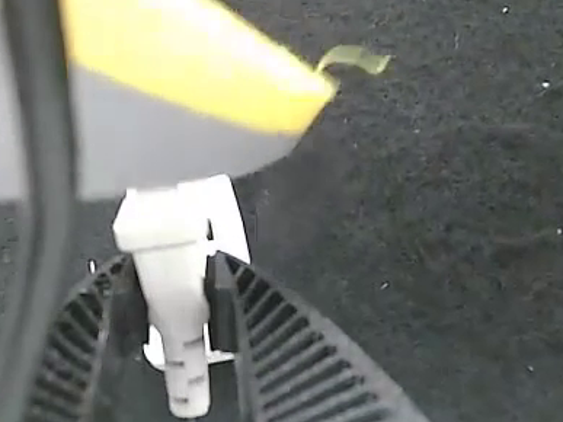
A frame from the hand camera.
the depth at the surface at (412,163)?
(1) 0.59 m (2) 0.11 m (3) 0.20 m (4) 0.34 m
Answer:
3
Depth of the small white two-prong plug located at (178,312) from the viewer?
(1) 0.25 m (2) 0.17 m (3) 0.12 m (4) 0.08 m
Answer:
3
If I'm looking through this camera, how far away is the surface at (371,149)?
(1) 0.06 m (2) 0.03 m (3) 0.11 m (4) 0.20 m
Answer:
4
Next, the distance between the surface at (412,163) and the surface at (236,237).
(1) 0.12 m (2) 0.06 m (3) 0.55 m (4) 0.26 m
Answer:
2
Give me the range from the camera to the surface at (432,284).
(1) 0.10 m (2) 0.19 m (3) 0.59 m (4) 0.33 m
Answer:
2
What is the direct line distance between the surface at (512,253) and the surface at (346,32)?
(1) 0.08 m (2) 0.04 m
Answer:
1
